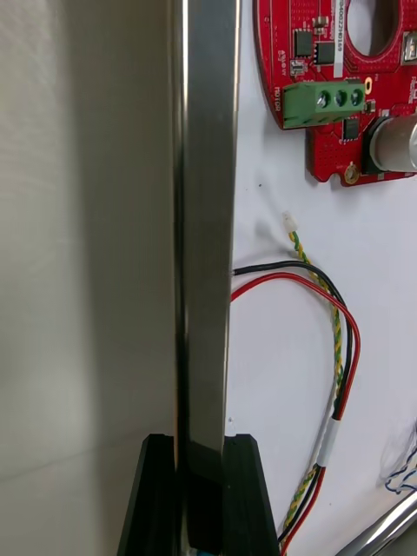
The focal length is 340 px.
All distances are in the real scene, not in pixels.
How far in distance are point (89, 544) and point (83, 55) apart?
16.6 cm

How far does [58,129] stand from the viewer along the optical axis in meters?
0.088

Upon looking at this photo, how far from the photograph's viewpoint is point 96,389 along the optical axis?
4.47 inches

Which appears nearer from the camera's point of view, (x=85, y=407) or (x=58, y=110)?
(x=58, y=110)

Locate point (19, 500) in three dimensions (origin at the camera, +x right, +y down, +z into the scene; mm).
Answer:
(-60, 74, 112)

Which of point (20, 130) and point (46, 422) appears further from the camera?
point (46, 422)

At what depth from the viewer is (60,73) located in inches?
3.32

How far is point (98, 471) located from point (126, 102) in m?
0.123

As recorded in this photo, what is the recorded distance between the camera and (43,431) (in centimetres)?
10.9

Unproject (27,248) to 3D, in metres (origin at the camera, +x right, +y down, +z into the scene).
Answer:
(-0.047, -0.008, 0.092)

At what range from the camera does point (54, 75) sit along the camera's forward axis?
8.4cm

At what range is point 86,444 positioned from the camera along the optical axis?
11.8cm

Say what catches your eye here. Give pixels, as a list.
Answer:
- board (348,78)

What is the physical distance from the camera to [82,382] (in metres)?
0.110

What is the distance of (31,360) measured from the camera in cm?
10.1

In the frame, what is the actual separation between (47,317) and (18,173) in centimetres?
4.0
